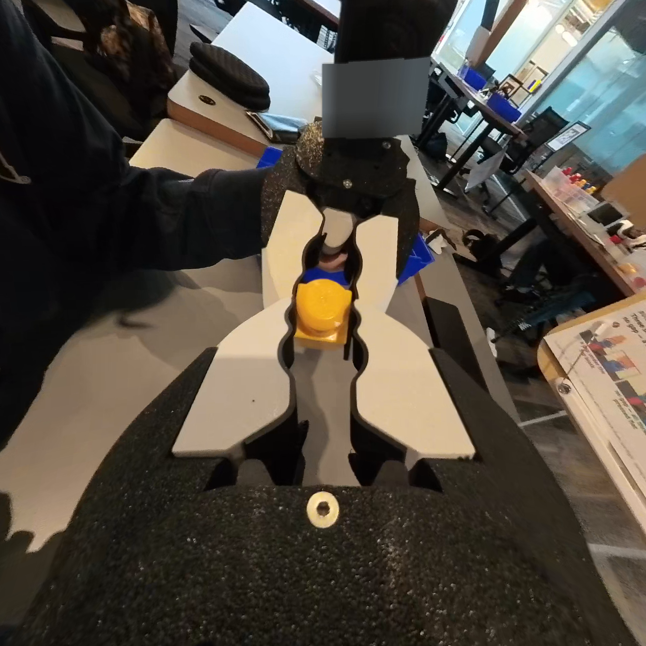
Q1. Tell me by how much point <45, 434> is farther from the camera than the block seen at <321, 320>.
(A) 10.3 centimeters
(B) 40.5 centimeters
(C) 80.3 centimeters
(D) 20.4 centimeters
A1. (A) 10.3 centimeters

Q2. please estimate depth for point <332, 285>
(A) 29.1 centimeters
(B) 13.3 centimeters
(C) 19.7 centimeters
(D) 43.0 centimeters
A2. (B) 13.3 centimeters

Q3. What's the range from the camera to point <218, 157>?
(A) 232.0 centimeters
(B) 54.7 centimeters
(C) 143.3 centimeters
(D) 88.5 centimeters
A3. (B) 54.7 centimeters

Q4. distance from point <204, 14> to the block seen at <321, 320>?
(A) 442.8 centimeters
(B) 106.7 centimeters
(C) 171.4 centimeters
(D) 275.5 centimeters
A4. (A) 442.8 centimeters

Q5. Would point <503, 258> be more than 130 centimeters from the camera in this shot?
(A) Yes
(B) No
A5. (A) Yes

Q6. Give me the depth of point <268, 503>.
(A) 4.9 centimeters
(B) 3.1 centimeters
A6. (A) 4.9 centimeters

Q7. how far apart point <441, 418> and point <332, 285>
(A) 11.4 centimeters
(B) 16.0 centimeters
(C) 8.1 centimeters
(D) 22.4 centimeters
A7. (C) 8.1 centimeters

